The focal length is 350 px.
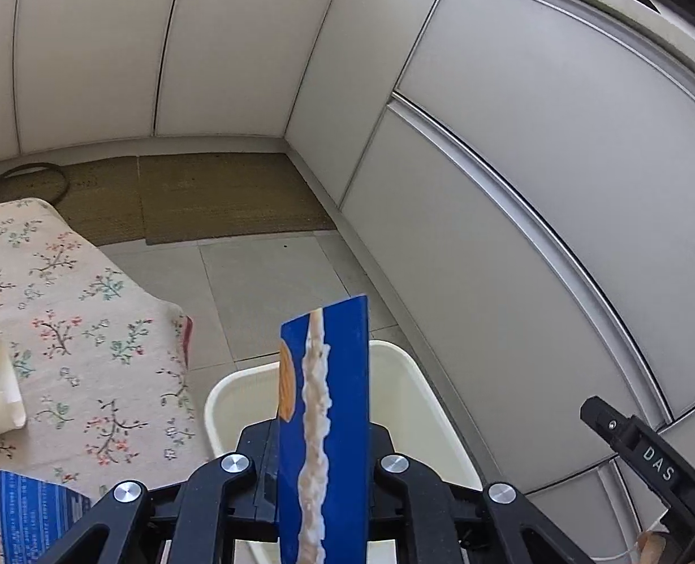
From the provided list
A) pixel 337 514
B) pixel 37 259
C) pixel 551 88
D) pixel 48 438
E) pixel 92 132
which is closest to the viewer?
pixel 337 514

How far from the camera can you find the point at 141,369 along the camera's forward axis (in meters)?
0.248

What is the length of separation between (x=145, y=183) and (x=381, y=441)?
0.928m

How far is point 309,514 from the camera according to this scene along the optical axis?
2.40 inches

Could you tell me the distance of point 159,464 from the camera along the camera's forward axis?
0.204m

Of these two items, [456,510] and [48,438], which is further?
[48,438]

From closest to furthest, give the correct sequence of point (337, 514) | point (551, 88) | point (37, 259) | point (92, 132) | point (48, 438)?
point (337, 514) < point (48, 438) < point (37, 259) < point (551, 88) < point (92, 132)

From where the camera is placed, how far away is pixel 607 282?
356 mm

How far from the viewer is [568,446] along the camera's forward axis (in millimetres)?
400

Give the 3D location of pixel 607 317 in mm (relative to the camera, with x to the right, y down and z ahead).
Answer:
(340, 36, 360)

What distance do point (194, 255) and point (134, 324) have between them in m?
0.445

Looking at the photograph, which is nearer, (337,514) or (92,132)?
(337,514)

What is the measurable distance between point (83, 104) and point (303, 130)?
2.031 ft

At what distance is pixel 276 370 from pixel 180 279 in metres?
0.441

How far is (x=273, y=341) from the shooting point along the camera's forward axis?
62.9cm

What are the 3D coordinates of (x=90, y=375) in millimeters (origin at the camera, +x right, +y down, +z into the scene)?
(-211, 74, 223)

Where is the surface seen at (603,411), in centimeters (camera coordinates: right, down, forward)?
(15.9, 7.3, 15.9)

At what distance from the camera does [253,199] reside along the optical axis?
0.887 m

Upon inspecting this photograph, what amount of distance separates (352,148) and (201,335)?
520 mm

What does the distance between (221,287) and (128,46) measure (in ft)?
2.131

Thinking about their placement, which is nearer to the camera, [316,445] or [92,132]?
[316,445]

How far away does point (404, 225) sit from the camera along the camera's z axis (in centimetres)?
66.4

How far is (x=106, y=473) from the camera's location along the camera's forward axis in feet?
0.591
